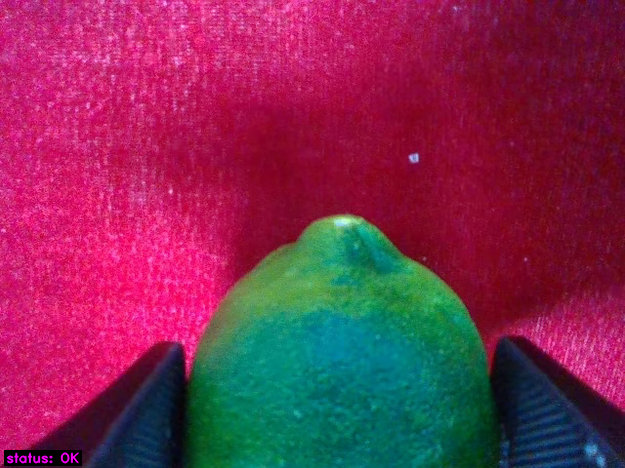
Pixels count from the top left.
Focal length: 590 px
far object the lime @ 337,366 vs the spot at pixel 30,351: the spot at pixel 30,351
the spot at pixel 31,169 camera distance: 0.148 metres
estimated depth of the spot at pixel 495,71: 0.123 metres
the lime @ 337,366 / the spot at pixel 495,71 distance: 0.070 metres
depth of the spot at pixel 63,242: 0.154 metres
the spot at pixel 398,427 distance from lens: 0.091 metres
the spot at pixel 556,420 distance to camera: 0.090 metres
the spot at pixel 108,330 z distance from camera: 0.161 metres
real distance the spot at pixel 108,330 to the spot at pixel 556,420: 0.116 metres
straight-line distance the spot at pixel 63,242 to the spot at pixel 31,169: 0.020 metres
